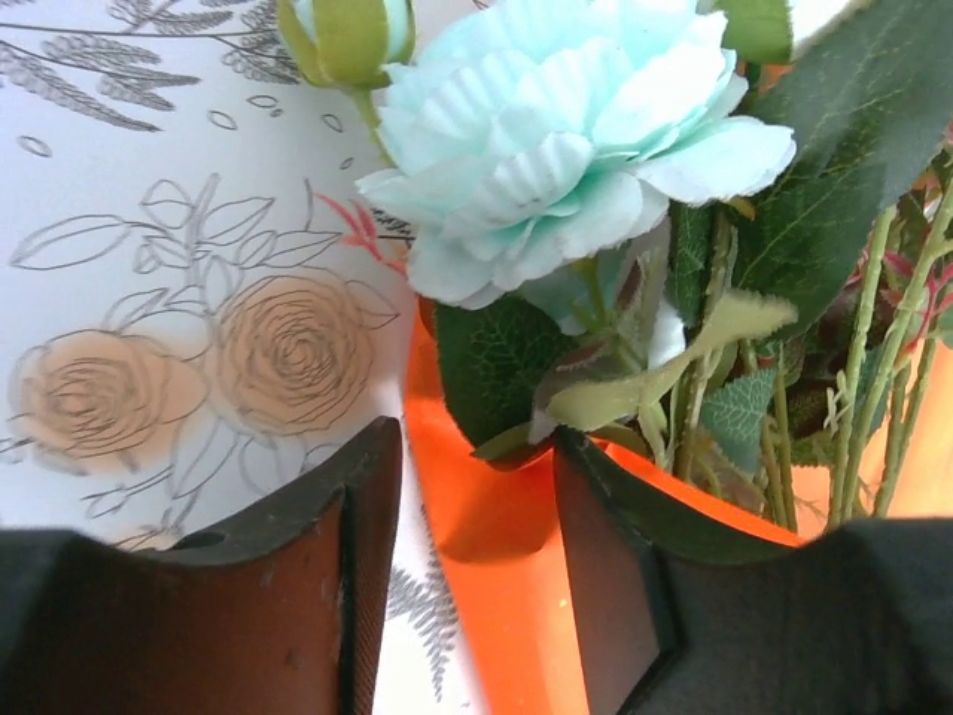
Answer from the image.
Exercise: find the lateral displacement from the fingertips to the paper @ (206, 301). -> 5.9 cm to the left
how far till the fingertips are even with the paper -> About 0.8 cm
